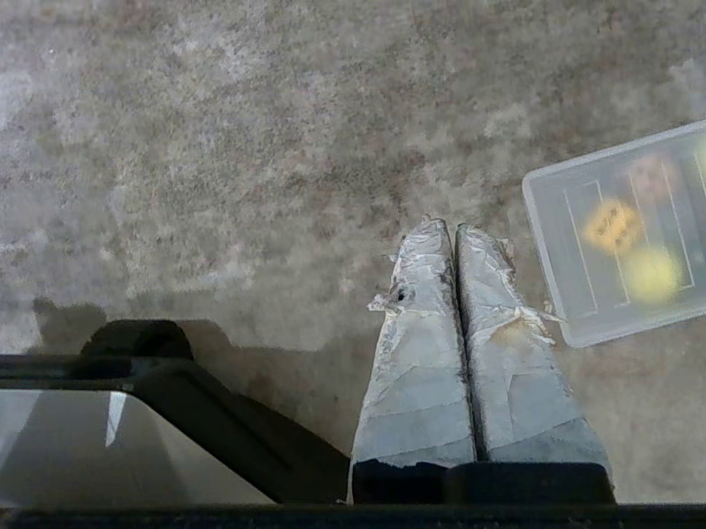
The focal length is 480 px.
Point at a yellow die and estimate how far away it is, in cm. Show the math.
Pixel: (612, 226)
Endpoints: (600, 248), (629, 206)
Size in pixels = sqrt((629 - 600)**2 + (248 - 206)**2) = 51 px
Actual size ~ 5.2 cm
Depth = focal length * actual size / size in pixels = 480 * 5.2 / 51 = 48.9 cm
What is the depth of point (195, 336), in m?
0.592
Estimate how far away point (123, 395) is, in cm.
33.0
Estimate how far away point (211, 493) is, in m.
0.343
